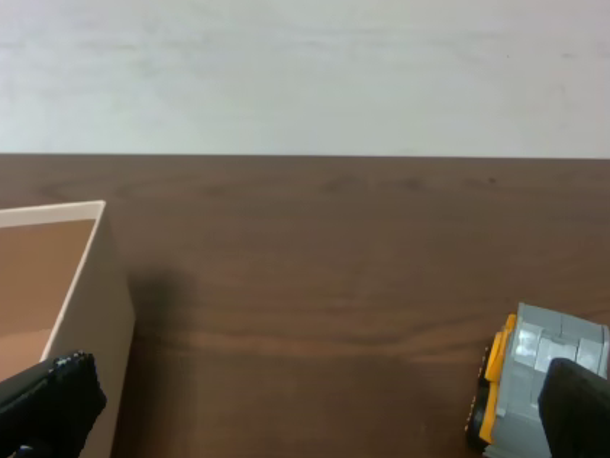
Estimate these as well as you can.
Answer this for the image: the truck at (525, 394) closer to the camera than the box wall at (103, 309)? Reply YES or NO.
YES

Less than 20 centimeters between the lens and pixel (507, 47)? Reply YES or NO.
NO

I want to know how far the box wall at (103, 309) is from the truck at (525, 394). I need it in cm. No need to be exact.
around 23 centimeters

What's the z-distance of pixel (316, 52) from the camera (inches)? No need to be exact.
around 21 inches

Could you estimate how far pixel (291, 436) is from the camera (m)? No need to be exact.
around 0.27 meters

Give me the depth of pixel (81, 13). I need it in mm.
around 534 millimeters

